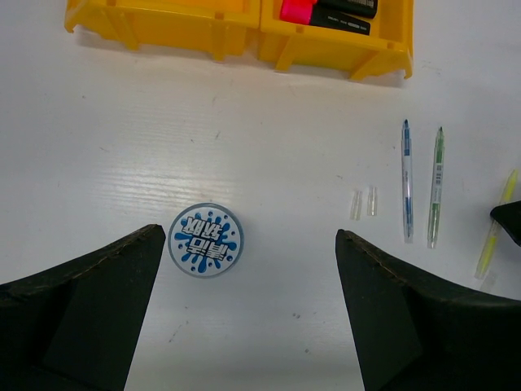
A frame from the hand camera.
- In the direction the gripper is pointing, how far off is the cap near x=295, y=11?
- 29.5 cm
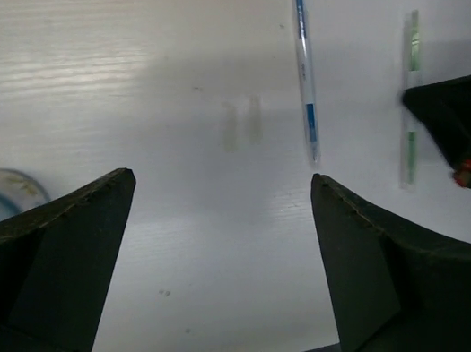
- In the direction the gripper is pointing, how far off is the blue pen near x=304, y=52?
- 13.7 cm
